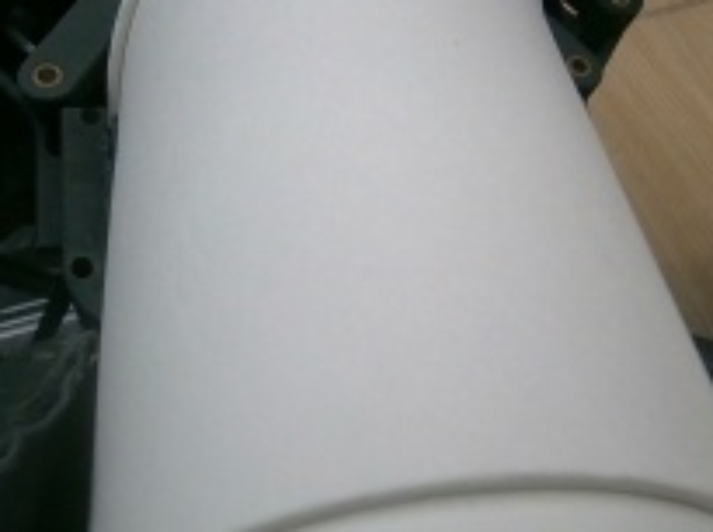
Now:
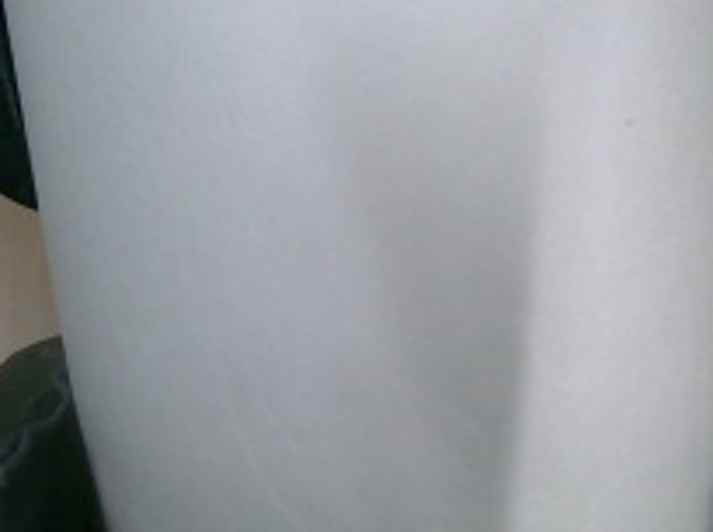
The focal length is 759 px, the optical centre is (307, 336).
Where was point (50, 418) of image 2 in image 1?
on the gripper
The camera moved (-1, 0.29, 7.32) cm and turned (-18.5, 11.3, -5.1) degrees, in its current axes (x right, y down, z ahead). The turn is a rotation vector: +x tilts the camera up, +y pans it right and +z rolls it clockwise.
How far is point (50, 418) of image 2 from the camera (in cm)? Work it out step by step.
Match in image 1: it moves with the camera, so can't triangulate
Depth by eye ≈ 7.5 cm
